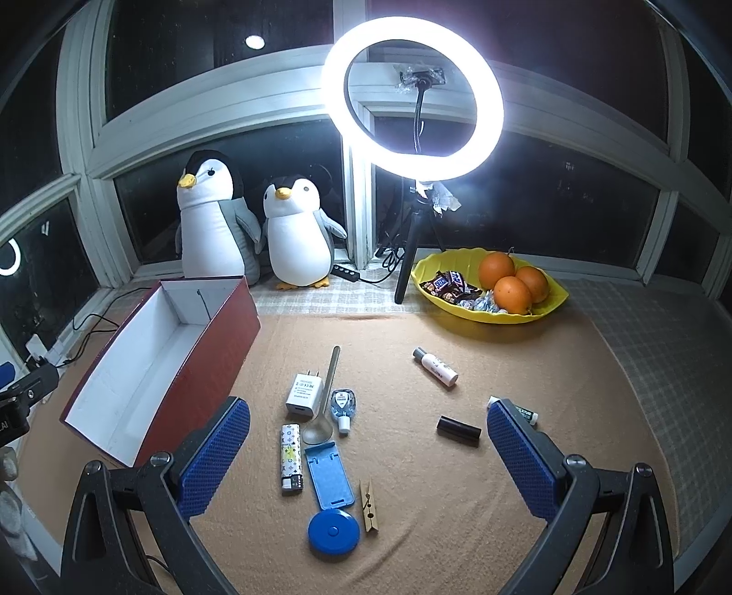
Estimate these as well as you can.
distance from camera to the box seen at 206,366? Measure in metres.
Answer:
0.293 m
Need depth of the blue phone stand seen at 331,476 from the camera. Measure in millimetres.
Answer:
265 mm
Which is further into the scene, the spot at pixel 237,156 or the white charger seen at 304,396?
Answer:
The spot at pixel 237,156
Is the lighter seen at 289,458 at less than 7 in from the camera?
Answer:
No
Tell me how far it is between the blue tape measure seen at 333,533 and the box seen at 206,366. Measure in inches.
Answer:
9.1 in
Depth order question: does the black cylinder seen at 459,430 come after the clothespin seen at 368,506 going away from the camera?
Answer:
Yes
